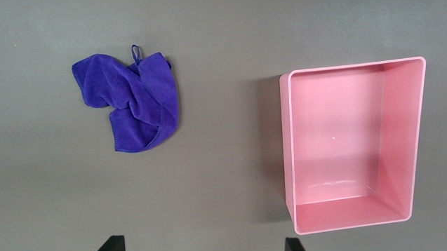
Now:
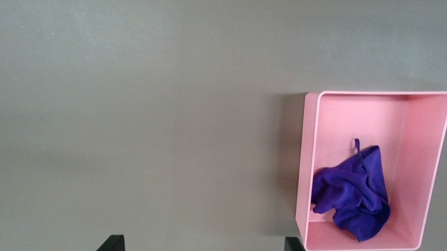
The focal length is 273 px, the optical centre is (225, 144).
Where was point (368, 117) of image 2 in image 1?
[346, 92]
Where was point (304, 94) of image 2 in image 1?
[278, 76]
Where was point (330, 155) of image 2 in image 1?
[310, 135]
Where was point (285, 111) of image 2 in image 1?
[261, 96]
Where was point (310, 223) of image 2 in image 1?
[298, 206]
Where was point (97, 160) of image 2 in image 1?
[80, 167]
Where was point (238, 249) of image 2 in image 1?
[233, 240]
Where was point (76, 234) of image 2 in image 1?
[69, 243]
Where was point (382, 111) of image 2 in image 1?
[358, 84]
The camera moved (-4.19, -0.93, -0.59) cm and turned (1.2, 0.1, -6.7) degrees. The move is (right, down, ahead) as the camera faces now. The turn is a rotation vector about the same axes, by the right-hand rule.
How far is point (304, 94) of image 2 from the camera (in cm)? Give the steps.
Match in image 1: (278, 76)
Lens distortion: small
With the camera's turn undone = (278, 76) rotated by (-1.2, -0.1, 6.7) degrees = (284, 89)
Shift in x = 284 − 304 = -20 px
Pixels from centre = 284 − 225 = 59 px
Depth = (focal length × move right − pixels from centre × move ahead) / shift = (273 × (-4.19) − 59 × (-0.59)) / (-20) = (-1143.87 − (-34.81)) / (-20) = -1109.06 / (-20) = 55.5 cm
